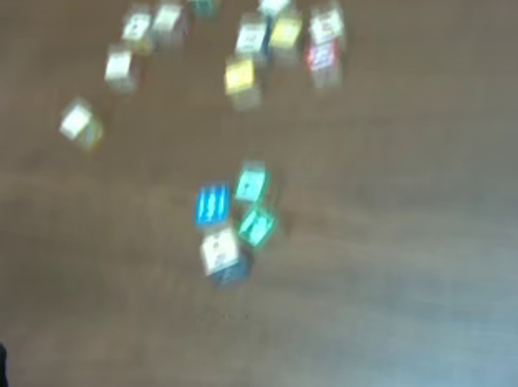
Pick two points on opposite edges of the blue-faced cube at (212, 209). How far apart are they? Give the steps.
Physical size ≈ 3.9 cm
Edges: (212, 184), (212, 225)
Size in pixels = 225 - 184 = 41 px
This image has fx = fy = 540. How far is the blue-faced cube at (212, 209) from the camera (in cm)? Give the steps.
Distance from the camera = focal length * physical size / size in pixels = 540 * 3.9 / 41 = 51.4 cm
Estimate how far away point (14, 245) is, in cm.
57.2
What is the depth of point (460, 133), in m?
0.49
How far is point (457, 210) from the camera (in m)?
0.45
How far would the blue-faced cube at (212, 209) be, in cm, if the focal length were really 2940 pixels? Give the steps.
Distance from the camera = focal length * physical size / size in pixels = 2940 * 3.9 / 41 = 279.7 cm
